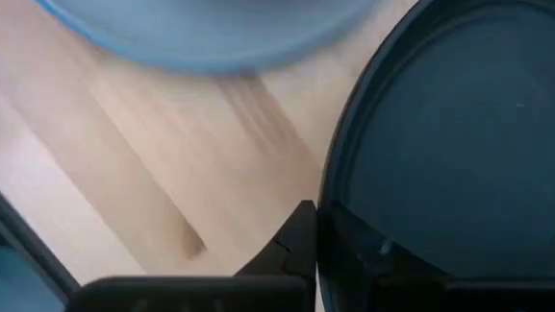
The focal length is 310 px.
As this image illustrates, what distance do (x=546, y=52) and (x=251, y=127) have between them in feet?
0.509

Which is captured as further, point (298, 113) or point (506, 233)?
point (298, 113)

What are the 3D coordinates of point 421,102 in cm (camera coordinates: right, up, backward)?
(5.8, 2.2, -12.4)

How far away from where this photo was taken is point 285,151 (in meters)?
0.210

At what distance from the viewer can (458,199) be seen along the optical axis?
13.2 cm

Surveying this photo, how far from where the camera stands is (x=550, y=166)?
138 millimetres

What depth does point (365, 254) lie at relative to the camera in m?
0.066

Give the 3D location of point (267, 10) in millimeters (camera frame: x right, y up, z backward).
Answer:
(-6, 89, -191)

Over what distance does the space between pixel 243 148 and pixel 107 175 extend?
0.094 m

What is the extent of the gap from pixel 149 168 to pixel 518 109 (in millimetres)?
209

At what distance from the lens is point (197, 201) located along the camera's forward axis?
21.5 cm

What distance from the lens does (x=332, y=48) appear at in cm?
19.6

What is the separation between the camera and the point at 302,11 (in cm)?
19.0

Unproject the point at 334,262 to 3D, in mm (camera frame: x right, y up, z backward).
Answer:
(16, -29, -85)

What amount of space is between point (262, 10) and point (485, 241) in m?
0.173

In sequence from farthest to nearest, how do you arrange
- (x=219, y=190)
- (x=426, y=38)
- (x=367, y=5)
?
(x=219, y=190), (x=367, y=5), (x=426, y=38)

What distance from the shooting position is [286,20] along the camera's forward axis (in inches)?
7.49

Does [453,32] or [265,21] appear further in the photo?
[265,21]

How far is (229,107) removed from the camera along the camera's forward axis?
20.4 centimetres

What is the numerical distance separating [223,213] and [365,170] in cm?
12.3

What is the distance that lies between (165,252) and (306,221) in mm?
169

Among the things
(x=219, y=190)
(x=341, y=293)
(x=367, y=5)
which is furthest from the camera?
(x=219, y=190)

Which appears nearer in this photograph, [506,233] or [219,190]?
[506,233]
